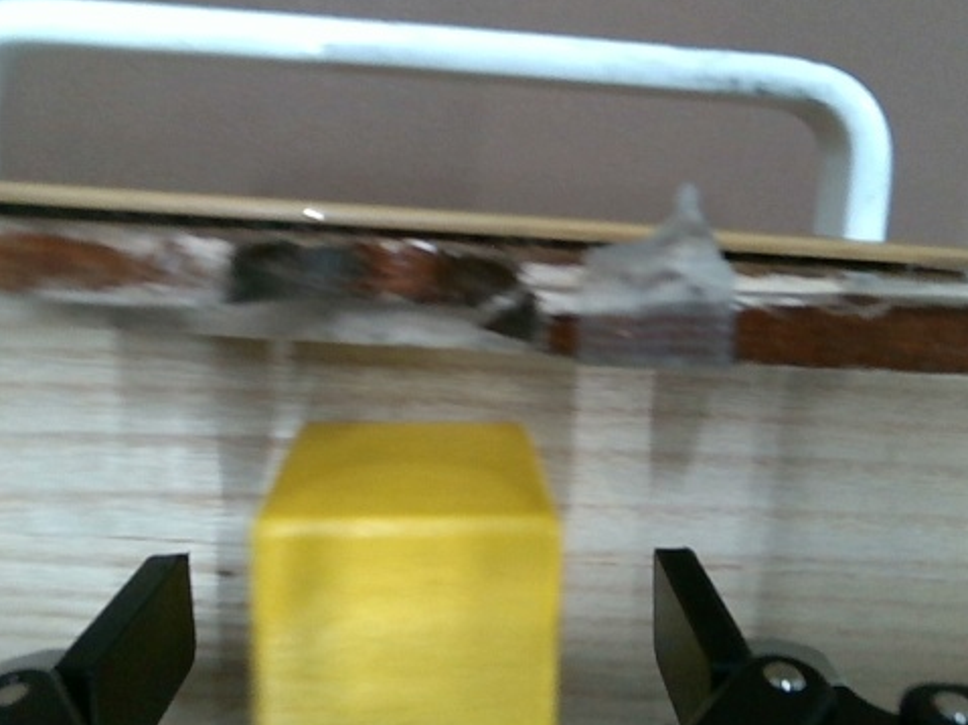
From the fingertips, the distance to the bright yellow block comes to 4.8 centimetres.
